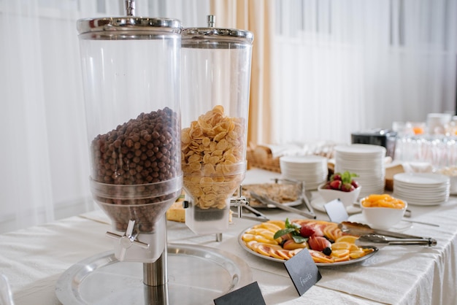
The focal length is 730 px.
Query: will need to grip the metal serving tong near (382,236), how wide is it
Result: 0.03m.
Query: is the glass cereal dispenser near (133,127) thinner than 0.08m across
True or false?
Result: False.
Query: Between the metal serving tong near (382,236) and the metal dispenser lid near (126,28), which is nearer the lens?
Result: The metal dispenser lid.
